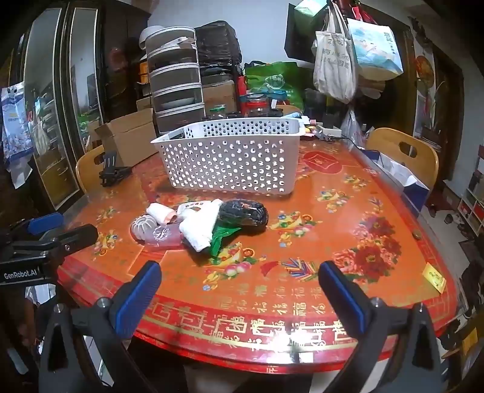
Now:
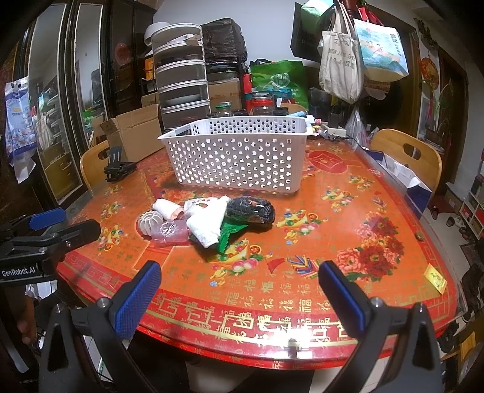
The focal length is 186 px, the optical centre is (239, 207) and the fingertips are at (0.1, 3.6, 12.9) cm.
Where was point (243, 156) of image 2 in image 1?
[236, 158]
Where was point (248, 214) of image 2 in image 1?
[241, 217]
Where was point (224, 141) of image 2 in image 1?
[217, 144]
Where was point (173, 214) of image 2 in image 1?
[166, 218]
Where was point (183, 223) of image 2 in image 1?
[176, 227]
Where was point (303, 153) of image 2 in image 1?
[297, 154]
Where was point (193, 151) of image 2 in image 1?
[186, 154]
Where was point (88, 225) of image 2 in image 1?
[85, 229]
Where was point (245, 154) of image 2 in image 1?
[238, 157]
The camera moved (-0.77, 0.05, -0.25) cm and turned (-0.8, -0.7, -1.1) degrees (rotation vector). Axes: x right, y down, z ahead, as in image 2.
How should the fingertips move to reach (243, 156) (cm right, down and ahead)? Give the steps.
Match in image 1: (236, 158)
Lens distortion: small
Without the rotation = (236, 158) rotated by (0.8, 0.7, 1.1) degrees = (239, 155)
Shift in x = 239 - 243 = -4 px, too small to triangulate
Estimated depth: about 31.3 cm
Right of the camera: about 0.7 cm
Down from the camera: about -8.8 cm
Offset = (right, down, depth) - fingertips = (0.7, -8.8, 31.3) - (0.1, 3.6, 12.9) = (0.6, -12.4, 18.4) cm
If I closed now, would that point be between the fingertips? no
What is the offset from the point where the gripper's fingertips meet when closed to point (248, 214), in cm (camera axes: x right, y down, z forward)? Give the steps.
Match in image 1: (241, 217)
Lens distortion: small
Without the rotation = (241, 217) rotated by (0.8, 0.7, 1.1) degrees = (243, 214)
Shift in x = 243 - 248 = -5 px, too small to triangulate
Estimated depth: about 26.4 cm
Right of the camera = (x - centre x) * depth / focal length = (248 - 239) * 26.4 / 186 = 1.3 cm
Down from the camera = (y - centre y) * depth / focal length = (214 - 207) * 26.4 / 186 = 1.0 cm
Offset = (right, down, depth) - fingertips = (1.3, 1.0, 26.4) - (0.1, 3.6, 12.9) = (1.2, -2.6, 13.5) cm
If I closed now, would that point be between the fingertips? no
